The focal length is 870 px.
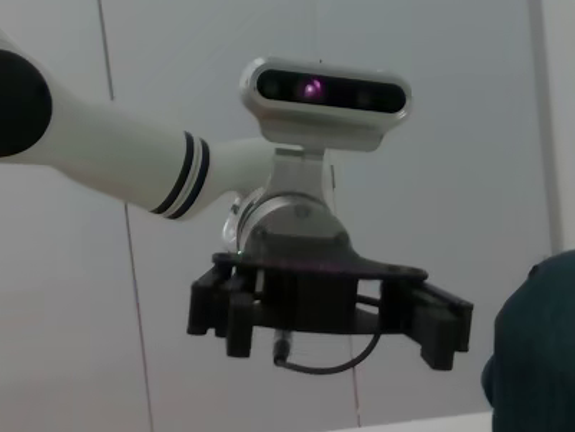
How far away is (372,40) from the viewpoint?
1.361 metres

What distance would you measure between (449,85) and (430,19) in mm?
108

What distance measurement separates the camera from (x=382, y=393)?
1.454m

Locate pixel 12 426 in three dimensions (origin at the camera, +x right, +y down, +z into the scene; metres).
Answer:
(-0.471, 0.360, 1.552)

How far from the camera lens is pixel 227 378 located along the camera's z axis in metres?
1.486

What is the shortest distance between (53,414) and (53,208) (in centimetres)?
35.6

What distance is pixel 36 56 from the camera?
4.670 ft

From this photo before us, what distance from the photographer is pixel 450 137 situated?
137.0 cm

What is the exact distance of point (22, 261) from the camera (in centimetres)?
149.6

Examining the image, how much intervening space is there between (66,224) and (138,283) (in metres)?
0.154

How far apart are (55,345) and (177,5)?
1.998 ft

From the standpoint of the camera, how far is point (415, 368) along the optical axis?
1.438 meters

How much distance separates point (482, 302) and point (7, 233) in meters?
0.794

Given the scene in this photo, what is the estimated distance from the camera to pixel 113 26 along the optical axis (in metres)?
1.402

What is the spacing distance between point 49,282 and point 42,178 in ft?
0.576

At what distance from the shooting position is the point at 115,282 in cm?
148.1

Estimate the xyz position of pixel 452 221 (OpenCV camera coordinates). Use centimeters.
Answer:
(26.6, 1.0, 139.2)

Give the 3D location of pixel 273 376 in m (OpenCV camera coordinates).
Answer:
(-0.023, 0.268, 1.475)
